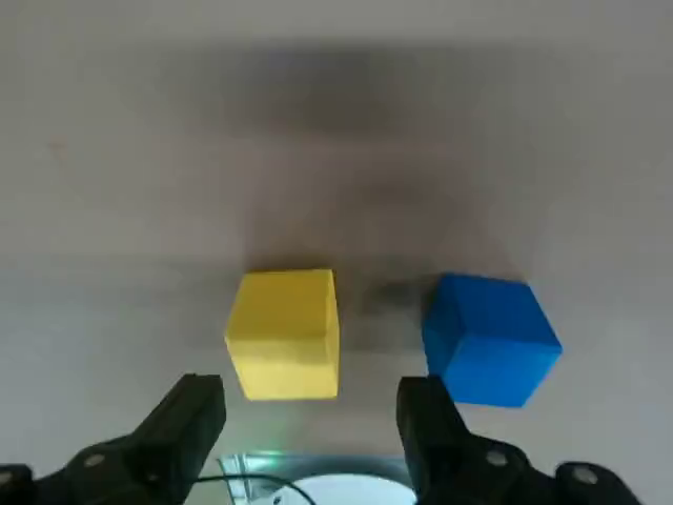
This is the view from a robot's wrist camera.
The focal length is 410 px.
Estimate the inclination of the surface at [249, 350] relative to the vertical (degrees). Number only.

86

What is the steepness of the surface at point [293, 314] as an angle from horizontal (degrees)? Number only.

90

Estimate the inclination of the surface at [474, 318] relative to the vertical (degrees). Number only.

1

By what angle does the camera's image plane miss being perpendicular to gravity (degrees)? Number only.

35

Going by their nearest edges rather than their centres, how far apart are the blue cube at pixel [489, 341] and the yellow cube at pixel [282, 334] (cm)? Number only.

4.8

